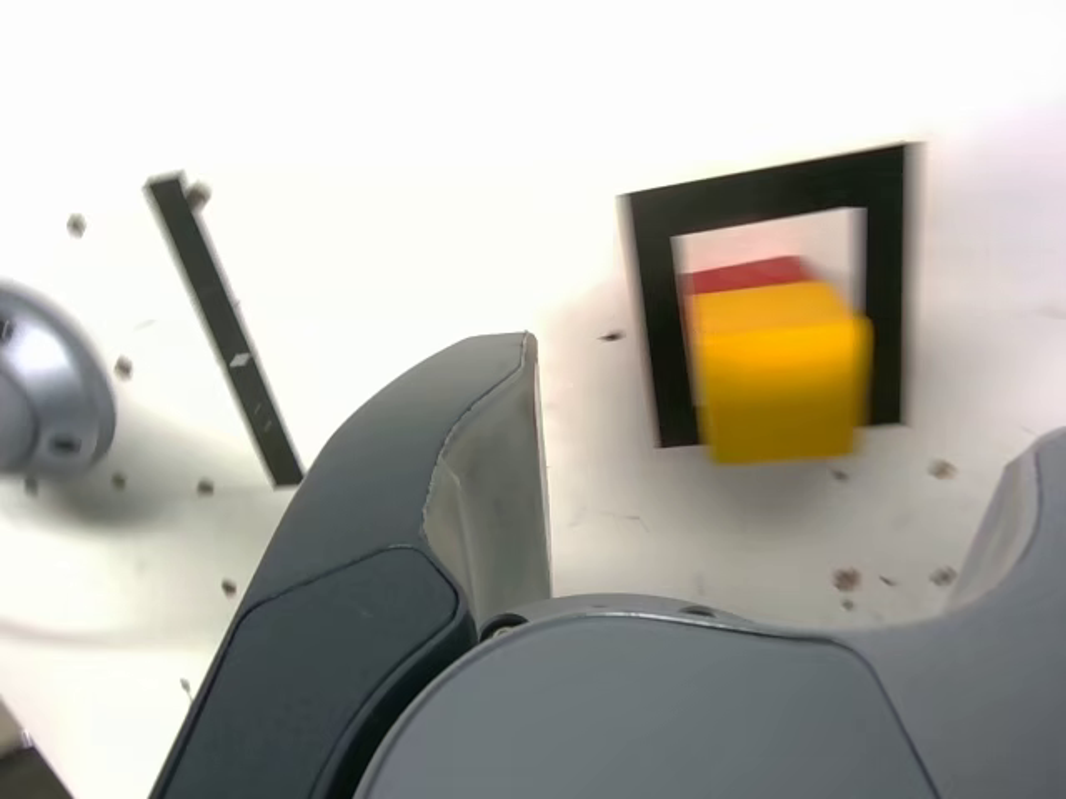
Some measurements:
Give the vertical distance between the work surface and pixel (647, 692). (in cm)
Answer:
20.7
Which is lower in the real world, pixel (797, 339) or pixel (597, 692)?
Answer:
pixel (797, 339)
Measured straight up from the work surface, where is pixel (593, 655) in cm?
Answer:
20.4
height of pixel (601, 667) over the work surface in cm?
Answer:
20.5
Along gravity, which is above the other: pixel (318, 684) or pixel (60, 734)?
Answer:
pixel (318, 684)
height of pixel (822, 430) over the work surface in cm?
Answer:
8.4
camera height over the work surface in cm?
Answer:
24.7
